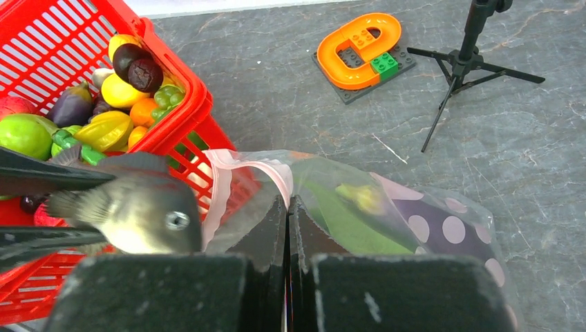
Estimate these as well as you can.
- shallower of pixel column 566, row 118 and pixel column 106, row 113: pixel column 566, row 118
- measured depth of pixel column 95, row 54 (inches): 21.4
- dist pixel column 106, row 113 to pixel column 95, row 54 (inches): 7.0
